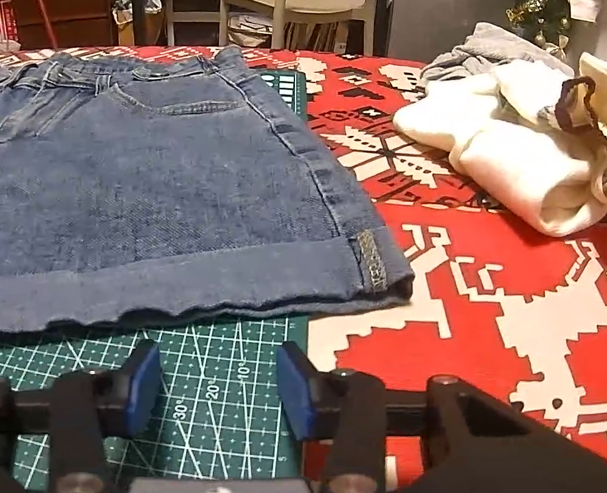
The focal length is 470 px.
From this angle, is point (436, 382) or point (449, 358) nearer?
point (436, 382)

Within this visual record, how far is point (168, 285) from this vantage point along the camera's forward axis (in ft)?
0.627

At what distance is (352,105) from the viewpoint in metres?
0.397

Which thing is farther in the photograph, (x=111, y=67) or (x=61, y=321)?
(x=111, y=67)

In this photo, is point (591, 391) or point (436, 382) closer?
point (436, 382)

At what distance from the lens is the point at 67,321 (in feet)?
0.556

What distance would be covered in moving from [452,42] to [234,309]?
5.770 ft

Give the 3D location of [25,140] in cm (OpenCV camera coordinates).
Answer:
(-19.0, -7.5, 27.5)

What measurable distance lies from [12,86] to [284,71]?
26.8 cm

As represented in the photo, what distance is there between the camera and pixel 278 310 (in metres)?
0.195

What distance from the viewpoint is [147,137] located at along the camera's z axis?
0.947 ft

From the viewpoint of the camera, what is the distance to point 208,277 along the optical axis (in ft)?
0.651

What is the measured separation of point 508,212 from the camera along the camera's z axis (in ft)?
0.930

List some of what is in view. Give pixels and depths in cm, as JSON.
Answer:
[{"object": "green cutting mat", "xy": [202, 379], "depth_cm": 16.6}, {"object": "denim shorts", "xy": [85, 183], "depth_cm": 24.0}, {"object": "red patterned cloth", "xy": [549, 314], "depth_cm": 21.5}, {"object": "white garment", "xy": [542, 151], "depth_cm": 26.2}]

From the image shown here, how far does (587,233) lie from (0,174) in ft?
1.258

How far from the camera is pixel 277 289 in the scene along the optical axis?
19.7 cm

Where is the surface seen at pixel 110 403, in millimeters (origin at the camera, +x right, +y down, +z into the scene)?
(-36, 31, 81)

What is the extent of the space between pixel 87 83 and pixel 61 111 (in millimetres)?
60
